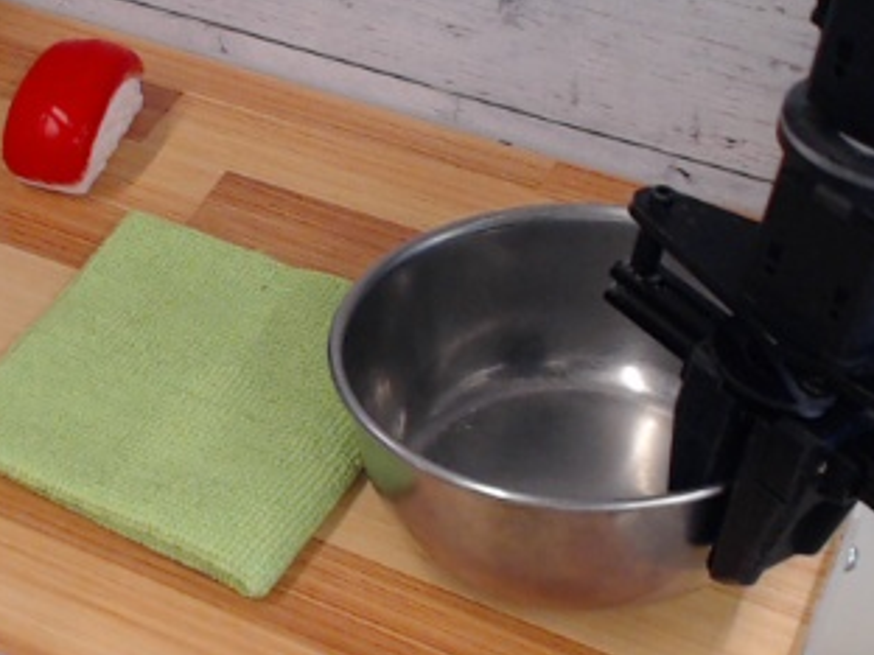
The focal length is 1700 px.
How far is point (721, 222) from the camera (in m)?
0.363
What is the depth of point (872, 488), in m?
0.335
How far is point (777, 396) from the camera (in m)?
0.350
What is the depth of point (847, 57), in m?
0.300
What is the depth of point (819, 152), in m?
0.302
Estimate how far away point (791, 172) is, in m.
0.320
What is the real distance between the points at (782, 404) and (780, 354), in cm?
2.0
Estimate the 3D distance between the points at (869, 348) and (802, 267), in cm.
2.0
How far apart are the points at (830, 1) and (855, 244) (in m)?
0.045
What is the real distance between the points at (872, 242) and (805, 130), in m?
0.024
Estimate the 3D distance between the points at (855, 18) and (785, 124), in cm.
2.3
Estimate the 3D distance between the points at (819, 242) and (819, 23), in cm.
4.0
